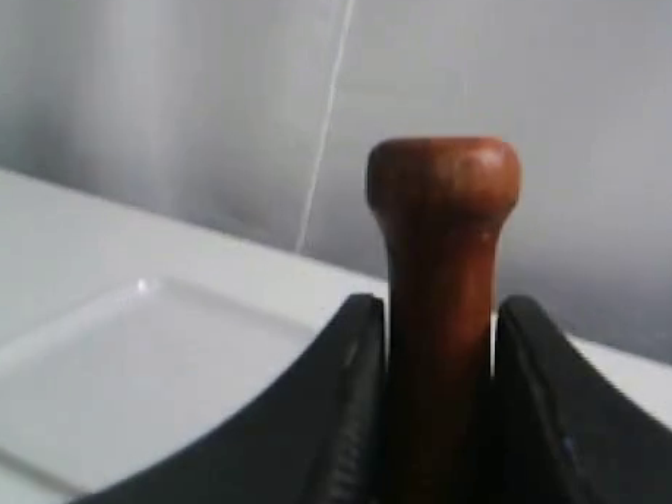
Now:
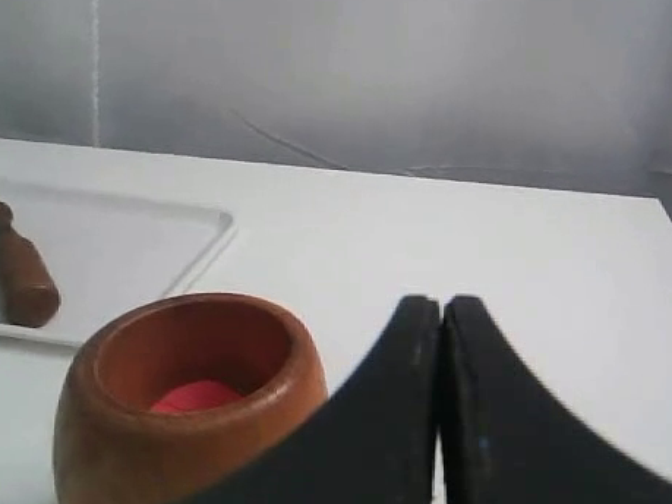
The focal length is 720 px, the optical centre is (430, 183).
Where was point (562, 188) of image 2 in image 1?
out of view
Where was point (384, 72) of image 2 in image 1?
[636, 228]
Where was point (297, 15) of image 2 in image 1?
[544, 146]
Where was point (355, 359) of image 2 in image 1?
out of view
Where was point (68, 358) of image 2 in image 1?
out of view
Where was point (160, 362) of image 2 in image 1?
out of view
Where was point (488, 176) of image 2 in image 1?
out of view
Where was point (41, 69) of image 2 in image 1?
[263, 162]
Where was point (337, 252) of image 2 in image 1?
hidden
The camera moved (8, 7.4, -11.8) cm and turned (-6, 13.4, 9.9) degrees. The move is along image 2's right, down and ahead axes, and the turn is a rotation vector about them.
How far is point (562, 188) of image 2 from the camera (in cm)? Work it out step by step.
Match in image 1: out of view, so can't triangulate
Estimated depth ≈ 81.8 cm
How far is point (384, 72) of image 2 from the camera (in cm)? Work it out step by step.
Match in image 1: (636, 228)
Lens distortion: small
Without the rotation = (636, 228) rotated by (6, -13.4, -9.9) degrees = (461, 132)
Parallax in x = 461 − 384 = 77 px
Pixels from centre = 461 − 430 = 31 px
Depth = (focal length × move right − pixels from centre × move ahead) / parallax = (720 × 8 − 31 × (-11.8)) / 77 = (5760 − (-365.8)) / 77 = 6125.8 / 77 = 79.6 cm
